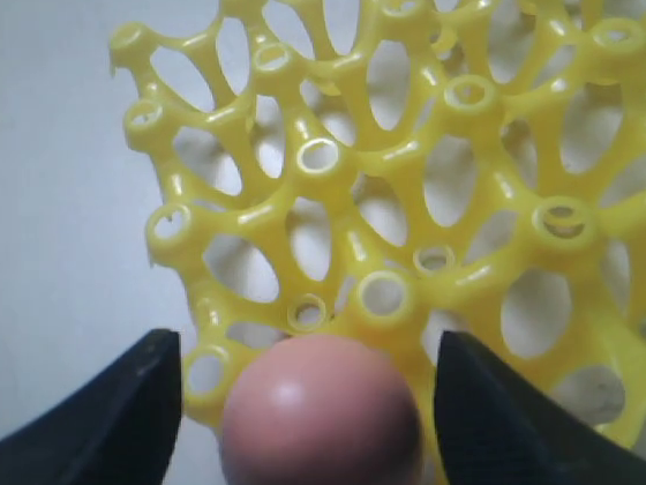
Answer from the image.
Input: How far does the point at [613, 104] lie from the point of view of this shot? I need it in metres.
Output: The camera is 0.210 m from the point at [613, 104].
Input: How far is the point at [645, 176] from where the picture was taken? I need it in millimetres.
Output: I'd say 181 mm.
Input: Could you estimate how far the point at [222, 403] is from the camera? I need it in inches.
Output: I'd say 5.8 in.
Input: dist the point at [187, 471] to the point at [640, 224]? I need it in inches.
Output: Around 5.9 in.
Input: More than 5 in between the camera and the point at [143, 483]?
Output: No.
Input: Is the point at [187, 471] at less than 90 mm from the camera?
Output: No.
